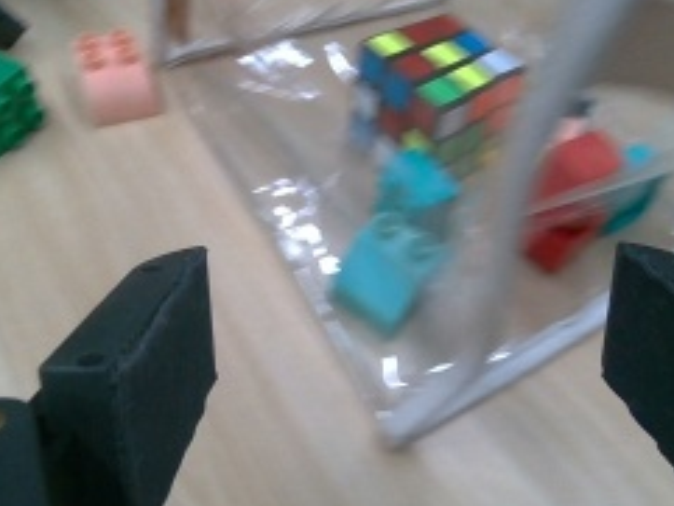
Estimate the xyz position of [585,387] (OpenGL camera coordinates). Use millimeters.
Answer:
(98, -53, -238)

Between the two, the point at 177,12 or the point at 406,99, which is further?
the point at 177,12

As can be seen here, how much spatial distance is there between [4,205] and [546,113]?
240 millimetres

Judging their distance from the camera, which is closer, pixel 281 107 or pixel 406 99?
pixel 406 99

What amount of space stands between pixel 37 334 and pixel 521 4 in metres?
0.372

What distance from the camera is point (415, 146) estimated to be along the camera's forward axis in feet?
0.892

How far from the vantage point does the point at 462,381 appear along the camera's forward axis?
7.60 inches

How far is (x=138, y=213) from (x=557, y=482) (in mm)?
201

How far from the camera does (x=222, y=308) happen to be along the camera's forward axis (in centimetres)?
24.5

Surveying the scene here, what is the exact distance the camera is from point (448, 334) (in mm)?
247

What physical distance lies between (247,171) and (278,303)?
0.251 feet

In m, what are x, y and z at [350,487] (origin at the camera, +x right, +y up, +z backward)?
(0.005, -0.079, -0.206)

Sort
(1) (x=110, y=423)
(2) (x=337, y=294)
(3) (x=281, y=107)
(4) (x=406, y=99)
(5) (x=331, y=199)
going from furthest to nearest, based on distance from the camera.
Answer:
(3) (x=281, y=107) > (5) (x=331, y=199) > (4) (x=406, y=99) > (2) (x=337, y=294) > (1) (x=110, y=423)

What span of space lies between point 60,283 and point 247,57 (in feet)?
0.569

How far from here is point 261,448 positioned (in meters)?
0.211

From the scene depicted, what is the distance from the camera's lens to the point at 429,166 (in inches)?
10.27

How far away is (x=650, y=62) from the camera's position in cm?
11.0

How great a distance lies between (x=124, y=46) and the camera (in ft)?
1.005

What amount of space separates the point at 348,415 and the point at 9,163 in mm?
193

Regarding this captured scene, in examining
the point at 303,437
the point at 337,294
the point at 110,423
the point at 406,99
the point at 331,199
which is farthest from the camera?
the point at 331,199

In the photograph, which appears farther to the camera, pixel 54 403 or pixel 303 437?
pixel 303 437

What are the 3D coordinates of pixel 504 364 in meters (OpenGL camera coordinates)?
(0.065, -0.044, -0.236)

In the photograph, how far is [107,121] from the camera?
0.302m
